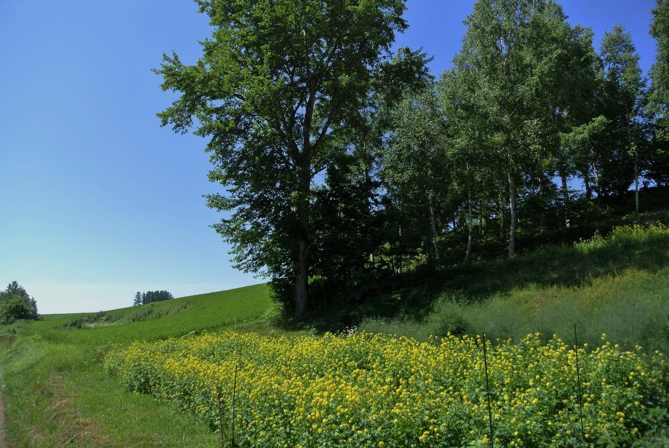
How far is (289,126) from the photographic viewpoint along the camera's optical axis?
21.2 meters

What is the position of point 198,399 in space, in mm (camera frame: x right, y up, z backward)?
(-3034, -3917, -8016)

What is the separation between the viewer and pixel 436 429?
4.84m

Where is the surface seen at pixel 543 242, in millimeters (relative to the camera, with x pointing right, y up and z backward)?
(14270, -1286, -24484)

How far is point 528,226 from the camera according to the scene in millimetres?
27859

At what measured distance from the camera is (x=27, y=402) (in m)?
6.96

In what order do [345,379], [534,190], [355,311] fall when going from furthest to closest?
[534,190]
[355,311]
[345,379]

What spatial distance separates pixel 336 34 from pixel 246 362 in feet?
60.2

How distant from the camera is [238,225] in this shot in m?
20.5

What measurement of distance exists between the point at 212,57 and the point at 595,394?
21.8 metres

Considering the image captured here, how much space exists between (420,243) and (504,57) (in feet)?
51.9

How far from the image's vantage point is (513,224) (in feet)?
74.4

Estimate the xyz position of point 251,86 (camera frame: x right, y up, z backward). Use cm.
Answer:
(-422, 700, -1823)

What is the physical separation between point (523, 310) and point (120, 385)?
13306 mm

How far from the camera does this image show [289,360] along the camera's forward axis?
977cm

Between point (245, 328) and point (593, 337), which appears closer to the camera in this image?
point (593, 337)

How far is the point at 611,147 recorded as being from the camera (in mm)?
30391

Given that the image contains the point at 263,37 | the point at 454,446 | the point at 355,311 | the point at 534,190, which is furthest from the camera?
the point at 534,190

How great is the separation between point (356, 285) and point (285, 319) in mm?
5030

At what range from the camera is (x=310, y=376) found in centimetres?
854

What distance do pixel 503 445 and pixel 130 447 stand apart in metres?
6.19

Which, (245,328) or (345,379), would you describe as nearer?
(345,379)
